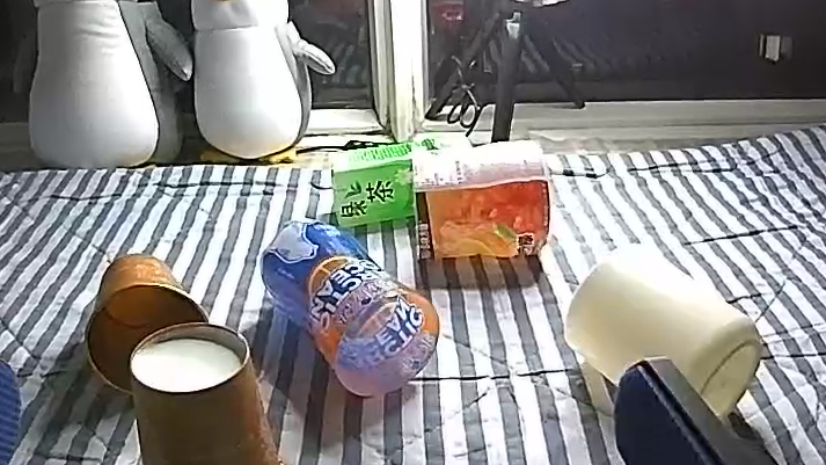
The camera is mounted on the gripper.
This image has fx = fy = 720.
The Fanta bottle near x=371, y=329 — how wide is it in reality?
I'd put it at 5.6 cm.
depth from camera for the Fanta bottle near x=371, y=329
37.7 cm.
